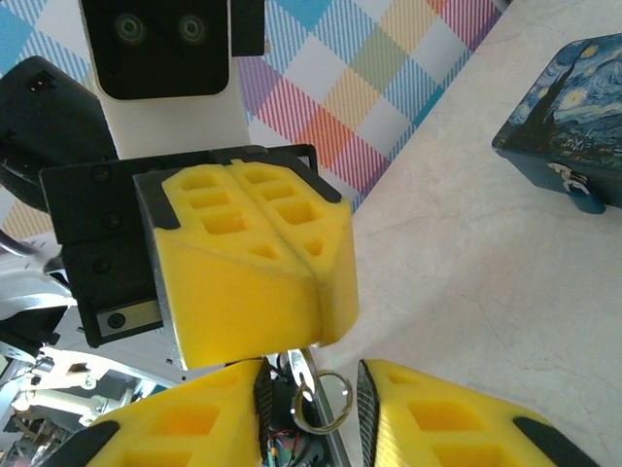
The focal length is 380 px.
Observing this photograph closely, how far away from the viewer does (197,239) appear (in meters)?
0.080

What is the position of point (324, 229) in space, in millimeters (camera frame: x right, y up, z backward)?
(4, 1, -89)

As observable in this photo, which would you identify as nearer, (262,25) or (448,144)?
(262,25)

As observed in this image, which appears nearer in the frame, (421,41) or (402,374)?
(402,374)

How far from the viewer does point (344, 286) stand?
8.2 centimetres

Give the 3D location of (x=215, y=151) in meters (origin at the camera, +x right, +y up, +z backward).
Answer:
(-0.031, 0.029, -0.131)

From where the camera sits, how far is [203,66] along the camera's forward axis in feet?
0.422

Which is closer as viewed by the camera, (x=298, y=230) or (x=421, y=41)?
(x=298, y=230)

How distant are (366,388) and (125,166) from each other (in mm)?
100

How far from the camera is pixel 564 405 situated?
0.294 meters

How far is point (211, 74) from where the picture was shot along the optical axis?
13.1 cm

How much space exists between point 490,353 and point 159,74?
0.369 metres

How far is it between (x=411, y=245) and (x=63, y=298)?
0.424 metres

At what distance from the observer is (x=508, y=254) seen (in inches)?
15.92

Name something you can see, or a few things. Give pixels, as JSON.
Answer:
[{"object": "key ring", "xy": [325, 399]}]

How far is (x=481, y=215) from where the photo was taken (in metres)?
0.466

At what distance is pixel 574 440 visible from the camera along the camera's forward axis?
0.277 meters

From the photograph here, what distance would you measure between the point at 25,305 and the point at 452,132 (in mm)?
597
